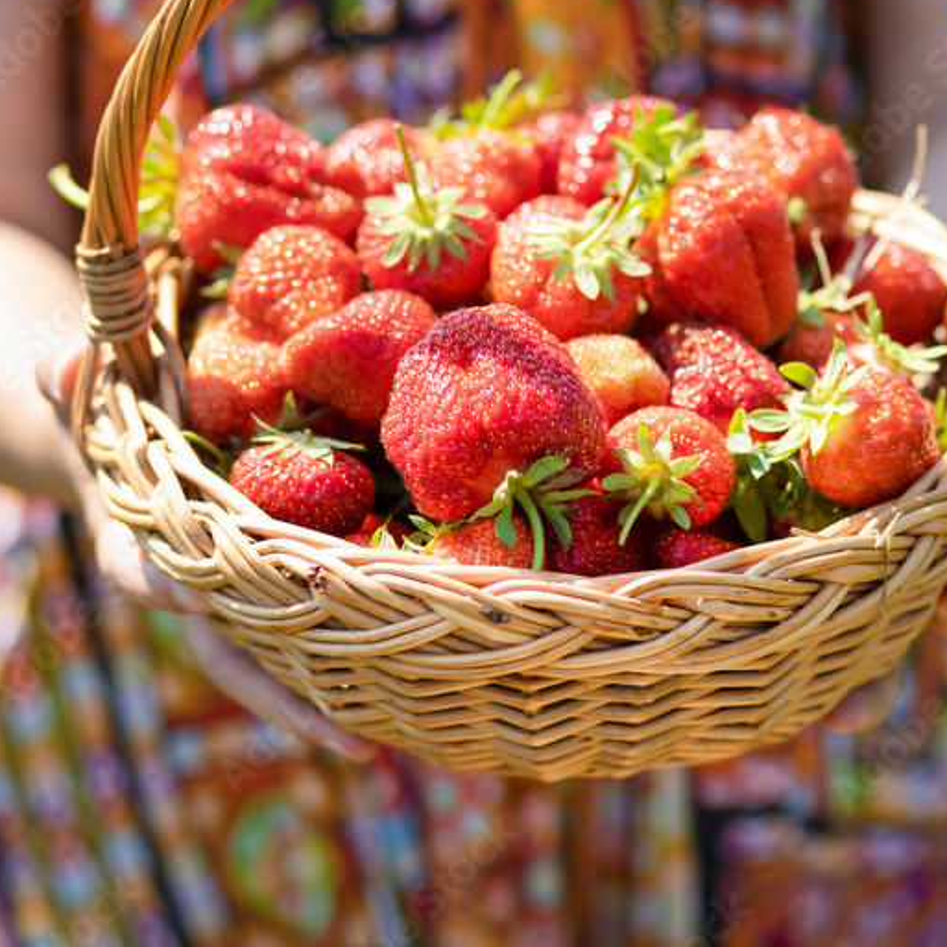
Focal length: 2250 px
How much distance separates the camera from the red strawberry at (490, 416)? [centimetres] Leave out the unit.
Answer:
52.4
narrower than 3 cm, the red strawberry at (490, 416)? Answer yes or no.
Answer:
No
